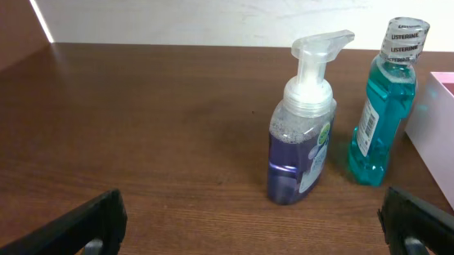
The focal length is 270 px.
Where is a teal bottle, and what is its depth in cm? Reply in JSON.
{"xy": [392, 79], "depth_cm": 23.3}
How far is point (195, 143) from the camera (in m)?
0.352
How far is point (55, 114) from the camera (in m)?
0.409
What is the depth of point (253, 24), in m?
0.596
